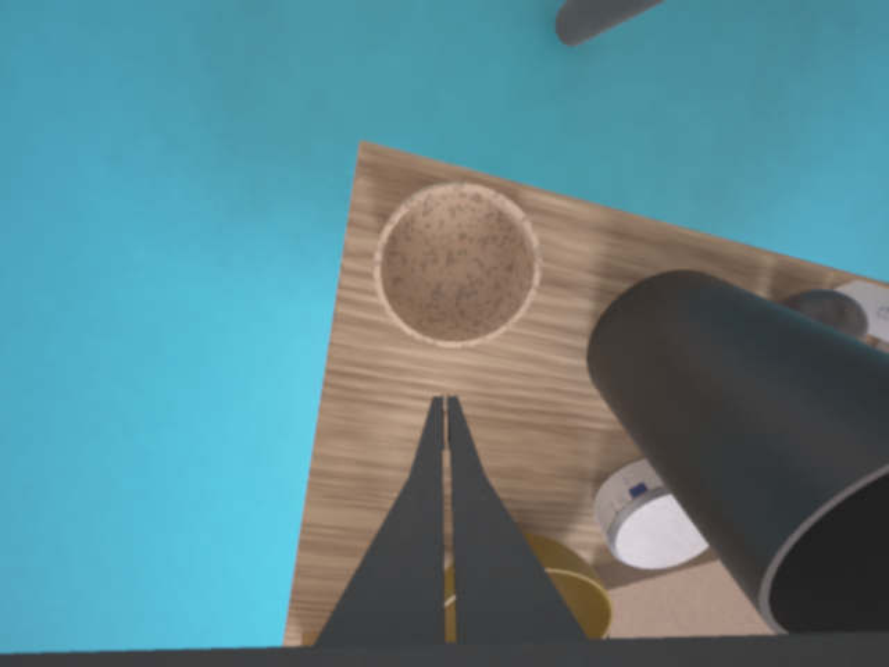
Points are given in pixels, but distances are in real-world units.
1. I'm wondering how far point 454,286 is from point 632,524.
0.208 m
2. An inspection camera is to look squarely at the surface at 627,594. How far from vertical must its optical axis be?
0 deg
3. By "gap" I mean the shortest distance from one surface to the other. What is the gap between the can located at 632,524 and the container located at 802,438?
0.039 m
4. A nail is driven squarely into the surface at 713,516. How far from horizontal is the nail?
0 deg
